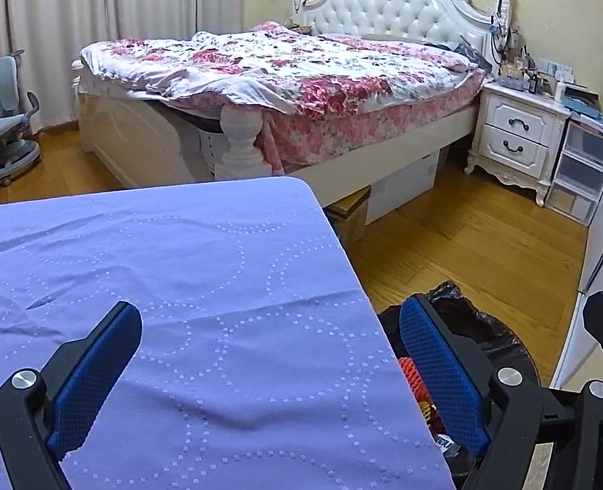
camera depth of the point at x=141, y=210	0.437 meters.
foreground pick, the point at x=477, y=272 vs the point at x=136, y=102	The point at x=136, y=102.
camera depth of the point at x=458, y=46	1.830 meters.
